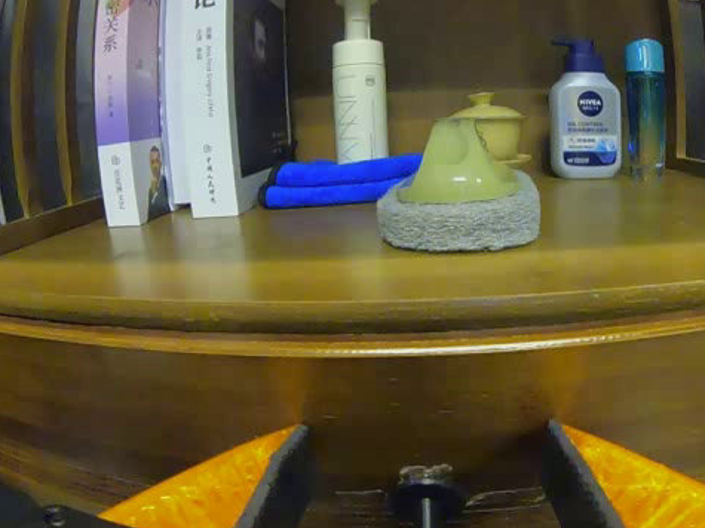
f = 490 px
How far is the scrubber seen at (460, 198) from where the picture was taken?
About 19.3 cm.
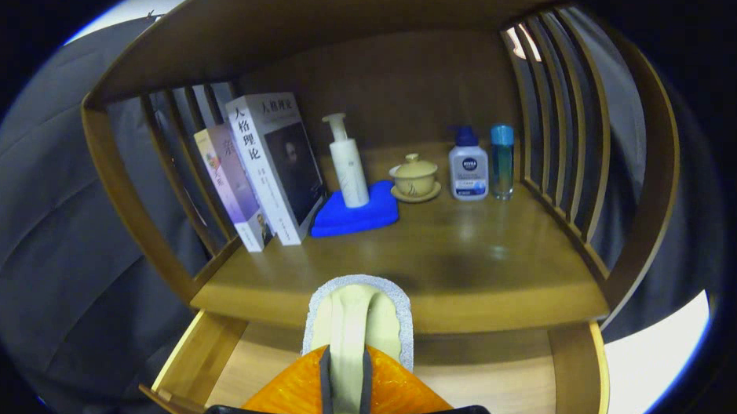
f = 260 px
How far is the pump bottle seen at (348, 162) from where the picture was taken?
About 39.9 cm.
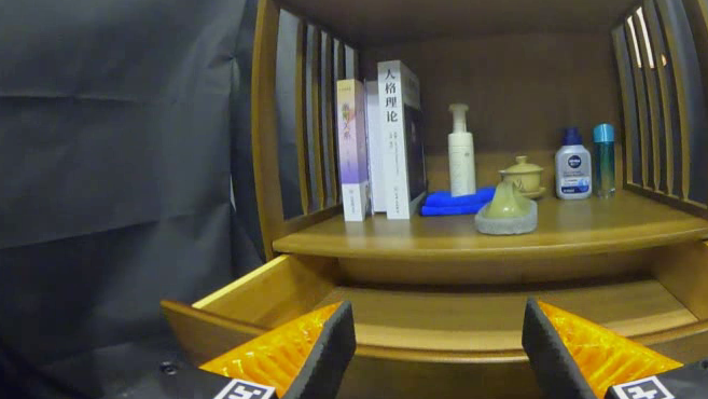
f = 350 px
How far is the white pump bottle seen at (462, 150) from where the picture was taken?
About 55.3 cm.
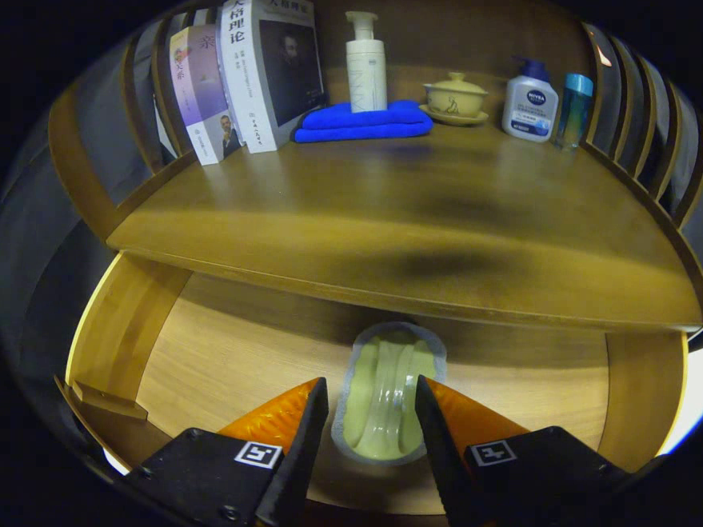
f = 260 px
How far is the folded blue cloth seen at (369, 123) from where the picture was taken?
About 21.6 cm.
